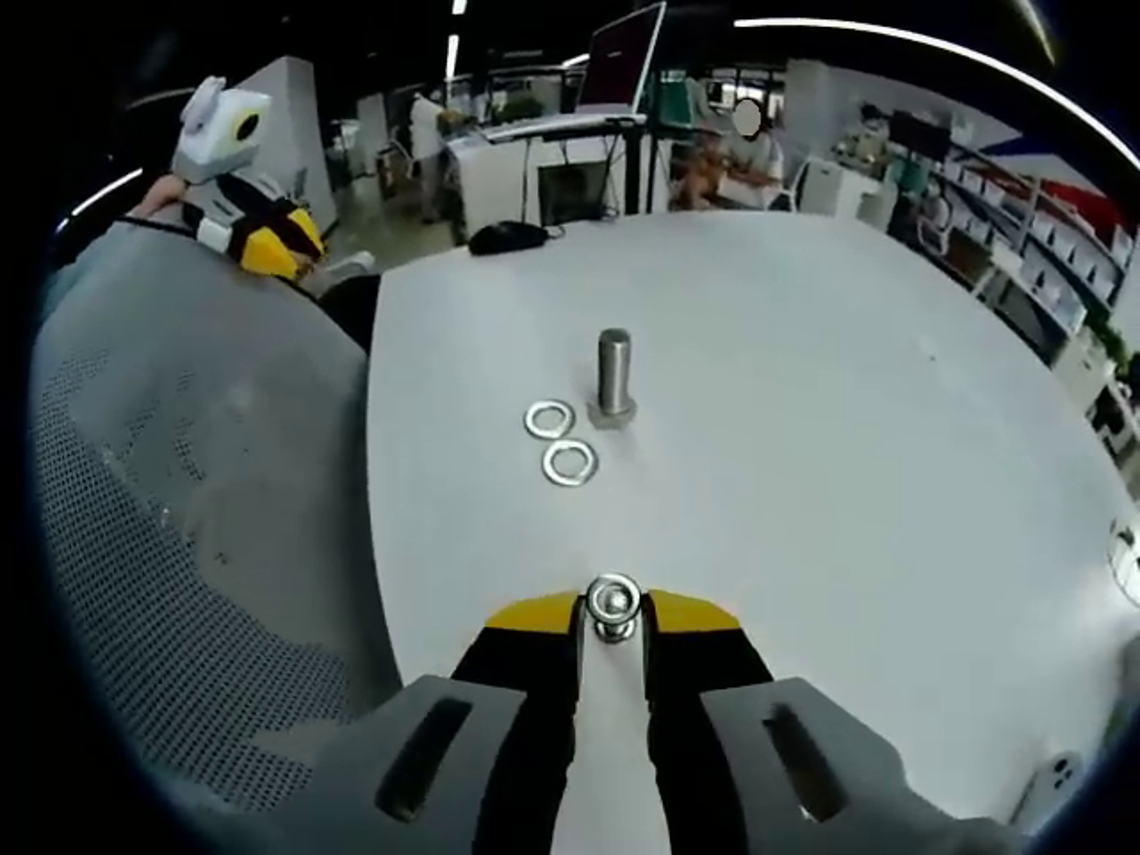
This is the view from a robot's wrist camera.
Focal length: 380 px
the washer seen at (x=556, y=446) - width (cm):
3.5
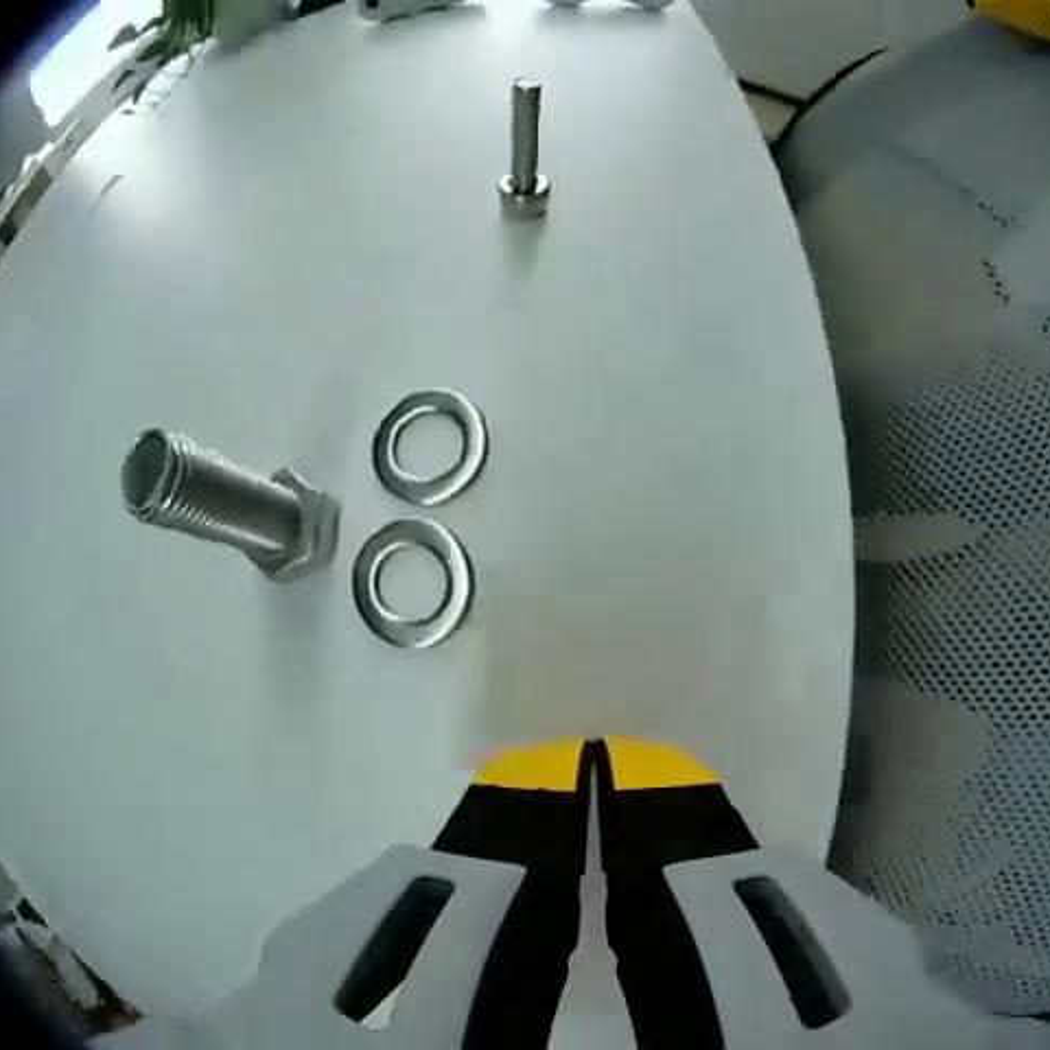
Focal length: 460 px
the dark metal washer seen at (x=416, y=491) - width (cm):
3.6
